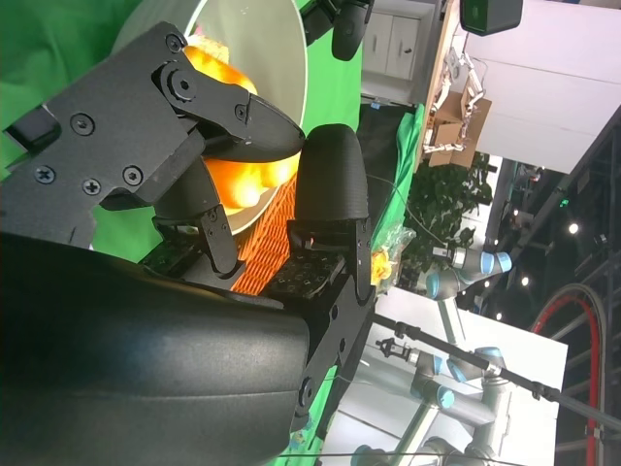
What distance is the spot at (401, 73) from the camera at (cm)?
221.3 centimeters
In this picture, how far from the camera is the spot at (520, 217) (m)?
5.543 meters
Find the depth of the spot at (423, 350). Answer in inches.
63.8 inches
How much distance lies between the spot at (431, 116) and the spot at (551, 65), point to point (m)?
0.709 meters
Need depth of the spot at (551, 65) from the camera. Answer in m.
2.103 meters
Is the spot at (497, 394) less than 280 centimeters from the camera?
yes
